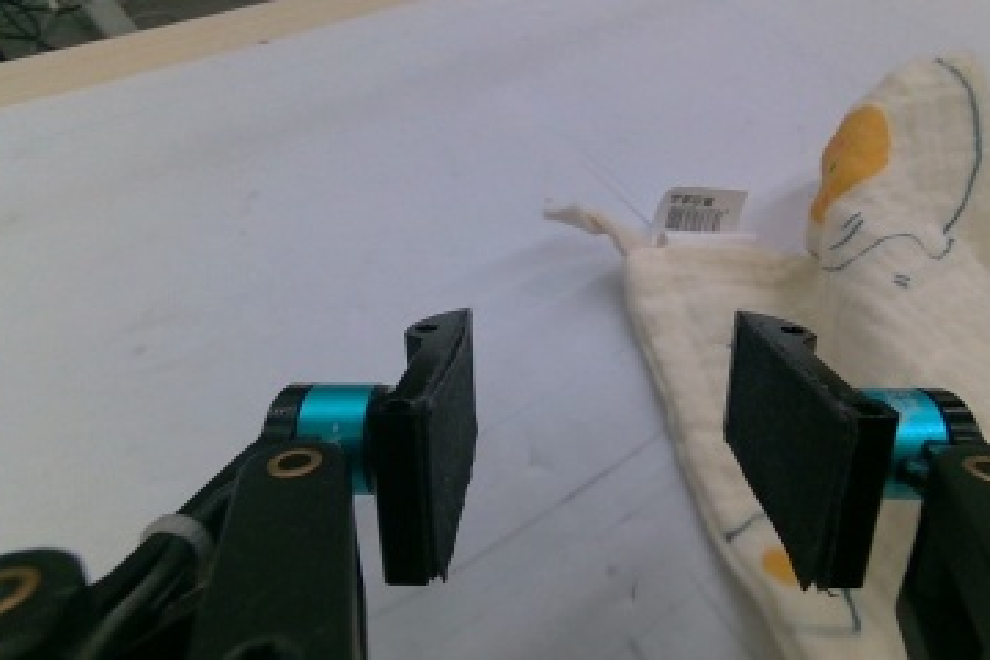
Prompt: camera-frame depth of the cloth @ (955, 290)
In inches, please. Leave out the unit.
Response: 6

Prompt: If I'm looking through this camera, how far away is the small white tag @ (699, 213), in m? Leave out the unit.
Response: 0.20

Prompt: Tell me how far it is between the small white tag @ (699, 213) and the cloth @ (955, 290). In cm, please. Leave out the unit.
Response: 8

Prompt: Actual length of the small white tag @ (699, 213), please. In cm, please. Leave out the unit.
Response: 3

